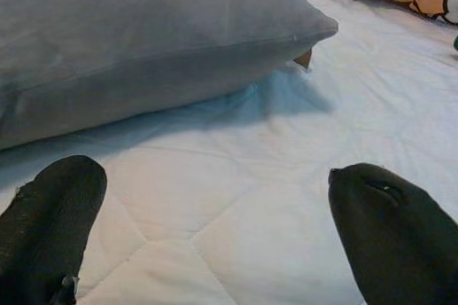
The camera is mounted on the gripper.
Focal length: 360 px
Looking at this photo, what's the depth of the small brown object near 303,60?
about 41.3 cm
